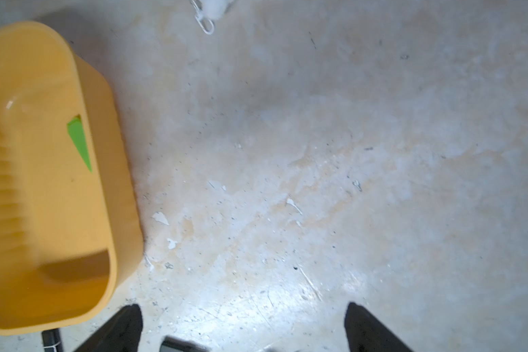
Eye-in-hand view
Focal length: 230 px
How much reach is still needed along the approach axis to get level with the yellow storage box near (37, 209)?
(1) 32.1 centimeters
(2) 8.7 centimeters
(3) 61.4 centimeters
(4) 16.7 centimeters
4
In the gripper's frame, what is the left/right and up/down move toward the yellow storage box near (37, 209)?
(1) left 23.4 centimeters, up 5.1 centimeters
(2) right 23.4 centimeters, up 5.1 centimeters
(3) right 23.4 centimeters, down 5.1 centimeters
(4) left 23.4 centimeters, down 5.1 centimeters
4
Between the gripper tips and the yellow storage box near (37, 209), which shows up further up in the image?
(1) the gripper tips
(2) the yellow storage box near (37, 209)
2
